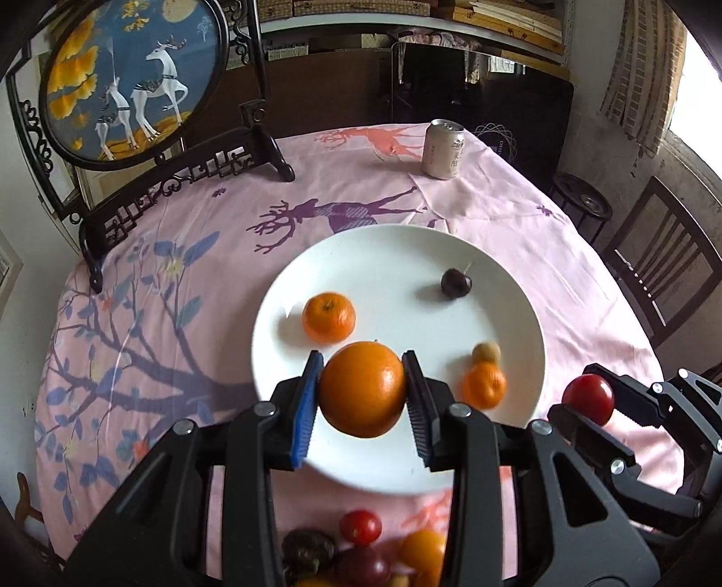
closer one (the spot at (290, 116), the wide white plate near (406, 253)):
the wide white plate near (406, 253)
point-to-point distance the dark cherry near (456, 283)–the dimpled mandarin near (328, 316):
12.5 cm
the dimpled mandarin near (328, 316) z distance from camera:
22.1 cm
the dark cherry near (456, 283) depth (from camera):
25.5 cm
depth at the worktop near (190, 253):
31.6 cm
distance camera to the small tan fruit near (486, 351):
20.9 cm
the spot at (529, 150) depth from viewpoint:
115.7 cm
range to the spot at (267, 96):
35.8 cm
